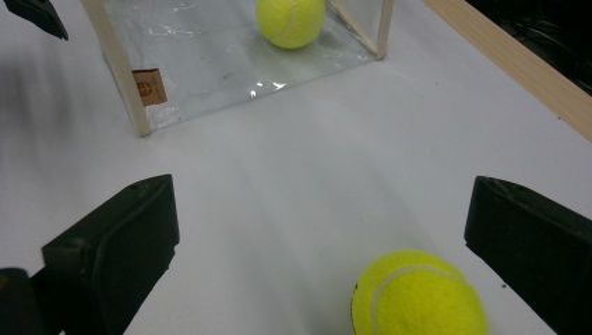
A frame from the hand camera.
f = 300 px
What width must the gripper clear to close on the small brown tag in millimetres? Tell me briefly. My estimate is 15 millimetres.
Say which is more distant from the camera: the small brown tag or the yellow-green tennis ball located at (291, 18). Tell me briefly. That would be the yellow-green tennis ball.
How long would a straight line from the small brown tag located at (148, 80) to the yellow-green tennis ball located at (291, 18) be in millimetres? Tell me briefly. Straight line: 137 millimetres.
